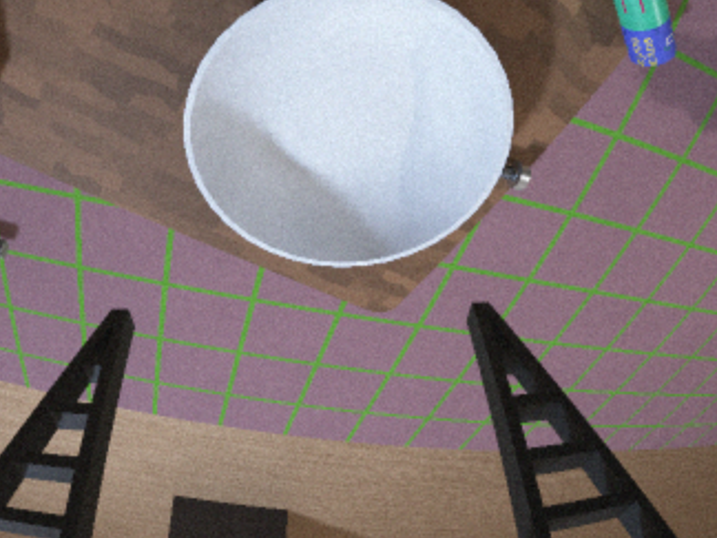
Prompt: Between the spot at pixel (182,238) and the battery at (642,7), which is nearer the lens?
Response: the battery at (642,7)

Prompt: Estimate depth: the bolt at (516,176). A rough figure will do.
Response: 29 centimetres

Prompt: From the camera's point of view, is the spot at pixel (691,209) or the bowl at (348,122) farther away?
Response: the spot at pixel (691,209)

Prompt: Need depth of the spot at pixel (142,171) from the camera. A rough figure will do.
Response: 28 centimetres

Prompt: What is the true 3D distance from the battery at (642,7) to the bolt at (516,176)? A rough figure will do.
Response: 11 centimetres

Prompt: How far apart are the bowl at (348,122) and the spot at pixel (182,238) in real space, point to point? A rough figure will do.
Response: 12 centimetres

